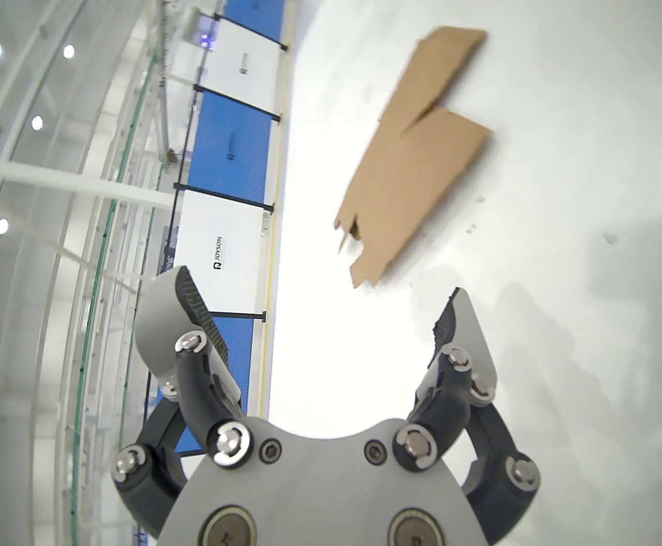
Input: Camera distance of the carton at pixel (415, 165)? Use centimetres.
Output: 20.8 cm.
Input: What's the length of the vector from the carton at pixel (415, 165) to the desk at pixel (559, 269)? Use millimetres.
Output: 133 mm.
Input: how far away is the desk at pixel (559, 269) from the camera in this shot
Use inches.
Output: 4.9 in.
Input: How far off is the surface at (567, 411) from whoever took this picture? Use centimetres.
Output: 11.3 cm.
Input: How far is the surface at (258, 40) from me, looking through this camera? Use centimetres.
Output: 332.3 cm.
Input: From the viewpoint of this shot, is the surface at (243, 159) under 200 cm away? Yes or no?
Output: No.
